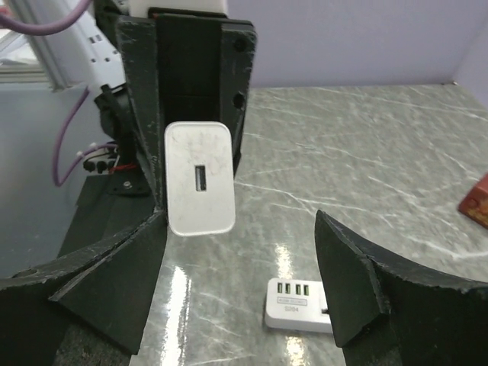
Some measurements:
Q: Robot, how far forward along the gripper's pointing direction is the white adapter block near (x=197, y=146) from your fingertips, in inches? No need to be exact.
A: 1 in
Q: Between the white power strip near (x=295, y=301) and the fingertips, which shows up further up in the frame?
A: the fingertips
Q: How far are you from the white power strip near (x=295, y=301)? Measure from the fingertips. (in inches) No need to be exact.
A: 9 in
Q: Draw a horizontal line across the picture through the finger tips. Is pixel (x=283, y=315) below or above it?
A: below
